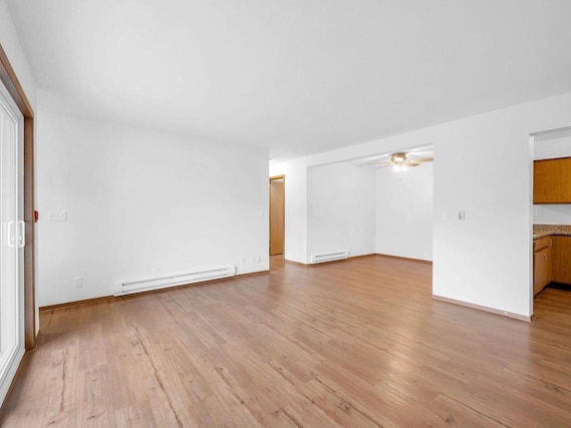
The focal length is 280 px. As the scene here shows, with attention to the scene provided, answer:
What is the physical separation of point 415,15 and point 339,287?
145 inches

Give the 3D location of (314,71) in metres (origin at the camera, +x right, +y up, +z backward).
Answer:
(0.24, 1.21, -2.38)

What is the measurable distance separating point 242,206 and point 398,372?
366cm

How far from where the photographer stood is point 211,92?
2802 mm

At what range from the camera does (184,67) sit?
232 cm

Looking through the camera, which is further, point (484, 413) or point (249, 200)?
point (249, 200)

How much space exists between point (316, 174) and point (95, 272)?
4500 mm

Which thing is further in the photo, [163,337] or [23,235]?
[163,337]

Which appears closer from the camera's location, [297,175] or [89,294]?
[89,294]

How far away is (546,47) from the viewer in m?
2.05

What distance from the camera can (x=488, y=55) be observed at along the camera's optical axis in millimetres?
2144

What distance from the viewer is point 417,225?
6740 mm

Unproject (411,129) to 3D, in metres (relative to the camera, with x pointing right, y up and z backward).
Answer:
(1.81, 1.21, -4.04)

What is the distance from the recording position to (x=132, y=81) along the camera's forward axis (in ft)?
8.44

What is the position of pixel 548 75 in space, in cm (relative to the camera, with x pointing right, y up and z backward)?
(229, 121, -248)

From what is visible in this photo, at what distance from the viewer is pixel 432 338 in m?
2.74

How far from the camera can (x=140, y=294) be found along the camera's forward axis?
13.3 feet

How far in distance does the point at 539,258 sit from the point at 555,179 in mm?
1621

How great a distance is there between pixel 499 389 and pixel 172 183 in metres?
4.38

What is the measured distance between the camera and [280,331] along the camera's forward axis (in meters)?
2.86

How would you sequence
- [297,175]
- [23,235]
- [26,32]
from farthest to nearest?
[297,175], [23,235], [26,32]

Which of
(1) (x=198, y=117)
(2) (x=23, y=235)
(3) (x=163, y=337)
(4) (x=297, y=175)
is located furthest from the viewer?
(4) (x=297, y=175)

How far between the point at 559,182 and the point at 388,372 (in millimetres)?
4655
